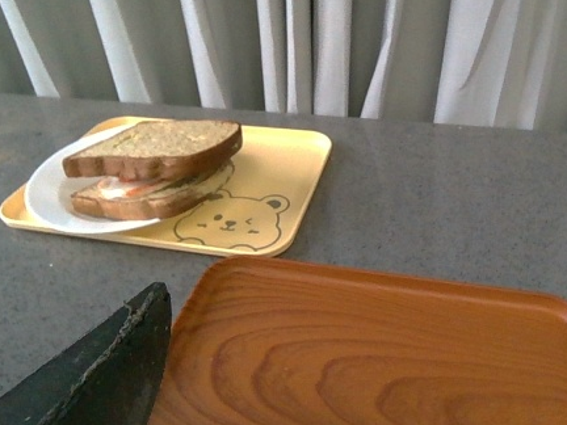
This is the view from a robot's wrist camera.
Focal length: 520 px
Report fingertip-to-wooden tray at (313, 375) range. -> 0.287 m.
